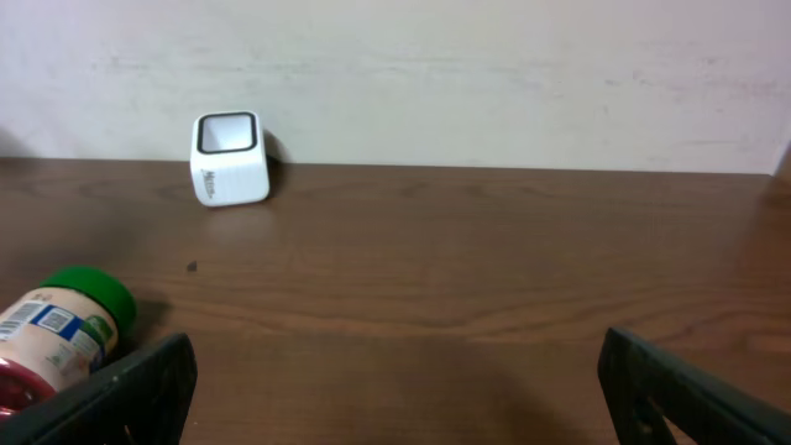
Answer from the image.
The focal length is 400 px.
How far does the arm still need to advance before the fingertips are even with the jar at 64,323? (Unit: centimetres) 12.4 centimetres from the fingertips.
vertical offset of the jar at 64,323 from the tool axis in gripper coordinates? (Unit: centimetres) It's 8.9 centimetres down in the gripper's frame.
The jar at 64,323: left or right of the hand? Left, judging by the image.
